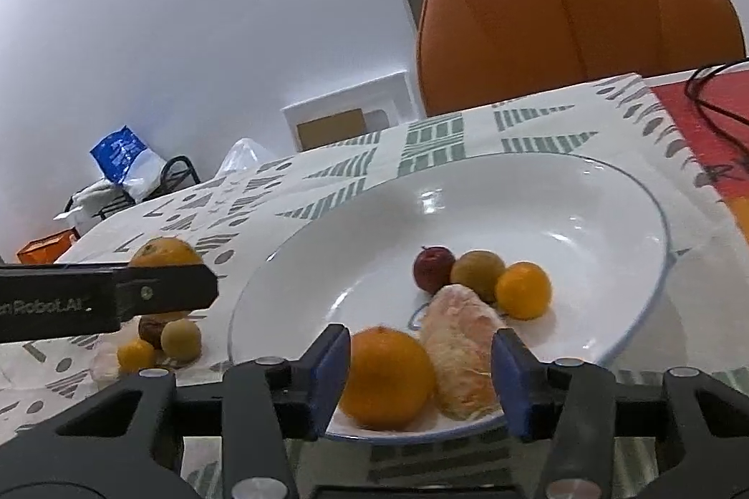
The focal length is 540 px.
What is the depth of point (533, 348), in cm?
21.9
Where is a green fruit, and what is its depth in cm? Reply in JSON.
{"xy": [480, 268], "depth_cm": 25.1}
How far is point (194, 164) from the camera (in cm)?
199.8
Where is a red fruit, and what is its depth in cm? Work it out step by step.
Position in the image: (436, 262)
Edges: (426, 292), (438, 246)
Apparent size = √((438 - 426)² + (292 - 246)²) = 48 px
Physical size ≈ 2.4 cm
Depth = focal length · physical size / apparent size = 540 · 2.4 / 48 = 27.0 cm
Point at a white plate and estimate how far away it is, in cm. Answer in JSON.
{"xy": [567, 213], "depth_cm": 27.4}
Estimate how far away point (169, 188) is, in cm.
187.3
